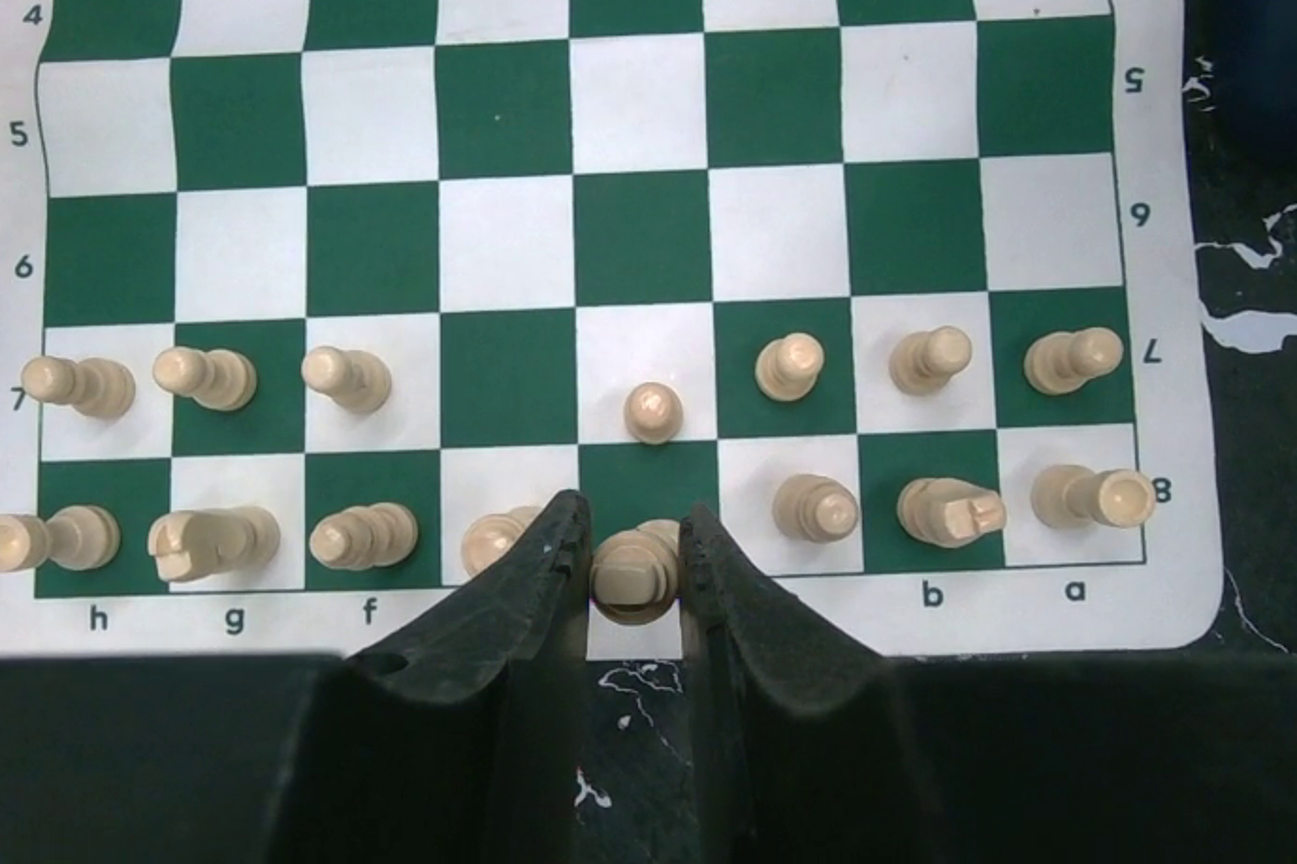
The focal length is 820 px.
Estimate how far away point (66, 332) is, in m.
0.222
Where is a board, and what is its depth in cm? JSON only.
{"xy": [535, 176], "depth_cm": 22.2}
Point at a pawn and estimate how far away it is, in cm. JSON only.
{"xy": [1068, 356], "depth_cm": 19.6}
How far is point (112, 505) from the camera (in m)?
0.219
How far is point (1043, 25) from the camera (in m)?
0.221
